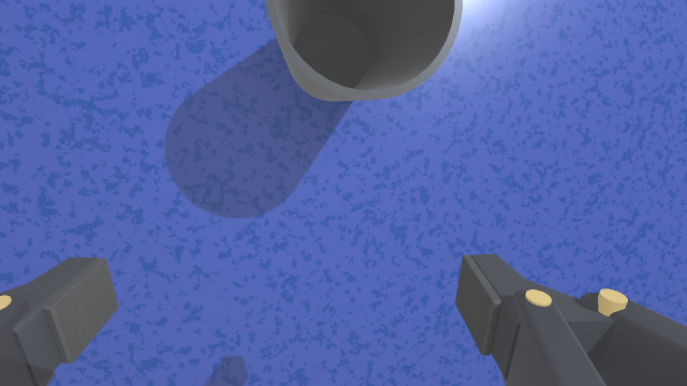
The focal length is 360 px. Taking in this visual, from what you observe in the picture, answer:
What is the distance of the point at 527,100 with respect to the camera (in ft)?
0.715

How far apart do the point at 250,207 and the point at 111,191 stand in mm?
68

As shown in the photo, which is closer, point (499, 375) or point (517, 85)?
point (517, 85)

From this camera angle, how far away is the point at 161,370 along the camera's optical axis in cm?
19.4

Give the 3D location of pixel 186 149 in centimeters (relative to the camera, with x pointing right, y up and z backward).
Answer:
(-8.1, 2.2, -18.4)

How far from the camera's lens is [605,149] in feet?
0.764

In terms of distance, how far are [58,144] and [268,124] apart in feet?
0.329

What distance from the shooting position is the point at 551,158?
226 millimetres

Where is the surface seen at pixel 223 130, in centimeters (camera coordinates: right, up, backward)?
(-6.2, 3.3, -18.6)

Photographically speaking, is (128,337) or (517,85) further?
(517,85)

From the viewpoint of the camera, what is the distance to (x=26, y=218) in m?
0.173

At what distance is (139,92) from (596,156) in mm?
273

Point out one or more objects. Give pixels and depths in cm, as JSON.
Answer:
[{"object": "cup", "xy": [363, 44], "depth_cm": 19.1}]

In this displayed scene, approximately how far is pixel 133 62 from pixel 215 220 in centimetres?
8.7

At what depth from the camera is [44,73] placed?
16.8 centimetres

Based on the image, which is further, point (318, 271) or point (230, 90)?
point (318, 271)

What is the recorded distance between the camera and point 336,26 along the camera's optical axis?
187mm

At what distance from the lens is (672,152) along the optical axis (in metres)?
0.244
